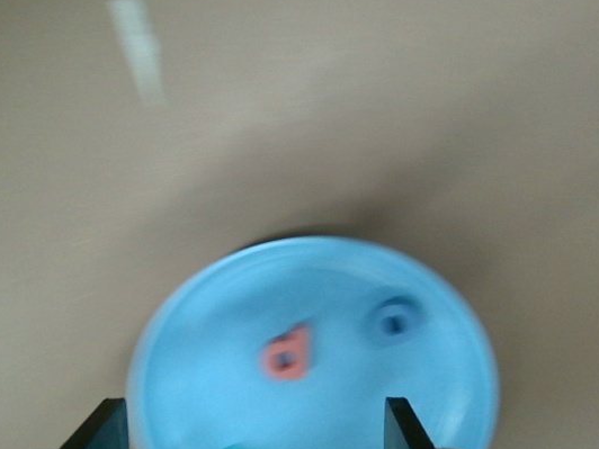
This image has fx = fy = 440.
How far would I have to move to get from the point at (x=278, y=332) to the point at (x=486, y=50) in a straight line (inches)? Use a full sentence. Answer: As the crow flies, the point at (x=278, y=332) to the point at (x=486, y=50) is 7 in.
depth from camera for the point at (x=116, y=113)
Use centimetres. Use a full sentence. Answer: The point at (x=116, y=113) sits 23 cm from the camera.
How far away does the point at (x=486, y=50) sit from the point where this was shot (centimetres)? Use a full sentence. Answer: The z-distance from the camera to the point at (x=486, y=50) is 23 cm.
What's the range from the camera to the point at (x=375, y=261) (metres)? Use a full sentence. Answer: The camera sees the point at (x=375, y=261) at a depth of 0.23 m.
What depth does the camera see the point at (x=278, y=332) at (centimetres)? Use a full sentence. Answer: Looking through the camera, the point at (x=278, y=332) is about 25 cm away.
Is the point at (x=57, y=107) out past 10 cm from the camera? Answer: yes
